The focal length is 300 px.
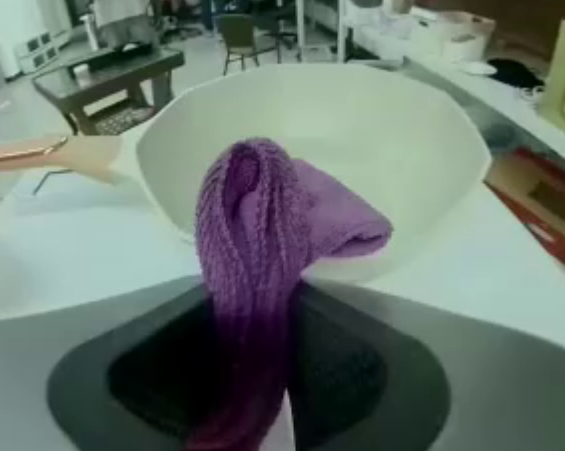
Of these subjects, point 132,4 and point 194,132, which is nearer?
point 194,132

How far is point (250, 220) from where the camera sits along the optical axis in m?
0.094

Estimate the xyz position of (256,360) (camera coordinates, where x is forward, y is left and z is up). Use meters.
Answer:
(0.101, 0.008, -0.044)

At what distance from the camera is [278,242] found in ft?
0.311

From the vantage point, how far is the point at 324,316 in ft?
0.286

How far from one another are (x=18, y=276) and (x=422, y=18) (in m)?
1.517

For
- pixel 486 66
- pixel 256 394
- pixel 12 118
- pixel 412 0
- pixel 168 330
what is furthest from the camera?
pixel 12 118

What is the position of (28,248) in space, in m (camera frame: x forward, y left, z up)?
(0.280, 0.274, -0.044)

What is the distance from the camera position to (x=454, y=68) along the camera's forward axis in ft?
3.300

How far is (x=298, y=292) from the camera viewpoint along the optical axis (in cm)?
9.9

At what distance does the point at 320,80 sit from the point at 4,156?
0.359m

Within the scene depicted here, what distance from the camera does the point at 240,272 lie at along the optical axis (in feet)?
0.302

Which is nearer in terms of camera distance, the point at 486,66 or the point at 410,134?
the point at 410,134

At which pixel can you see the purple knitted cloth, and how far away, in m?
(260, 218), 0.094 m

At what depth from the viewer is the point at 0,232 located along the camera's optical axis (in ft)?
0.969

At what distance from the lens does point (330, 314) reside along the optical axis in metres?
0.087

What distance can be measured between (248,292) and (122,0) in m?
1.765

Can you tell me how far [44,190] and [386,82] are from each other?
0.467 meters
